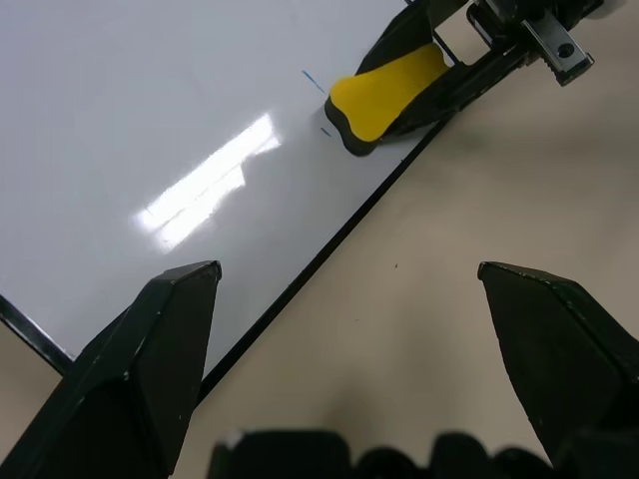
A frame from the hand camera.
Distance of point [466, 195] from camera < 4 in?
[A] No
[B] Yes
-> [A]
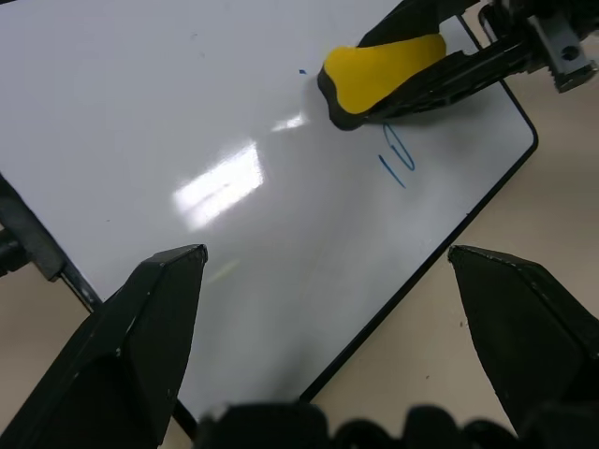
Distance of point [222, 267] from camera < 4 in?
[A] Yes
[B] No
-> [B]
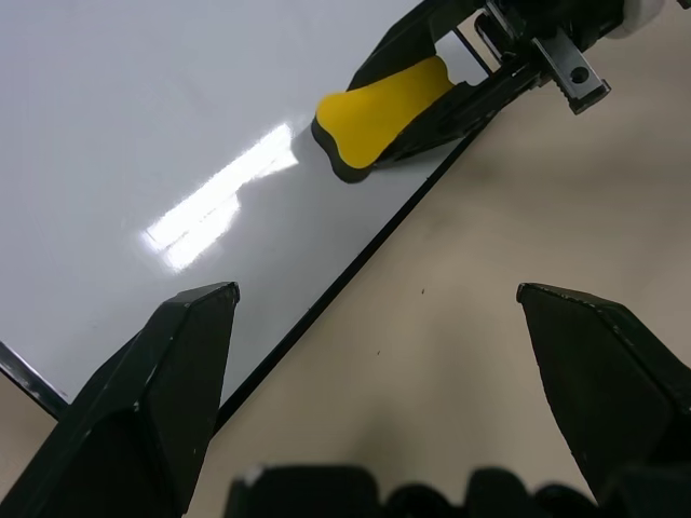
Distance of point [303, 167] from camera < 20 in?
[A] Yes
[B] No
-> [A]
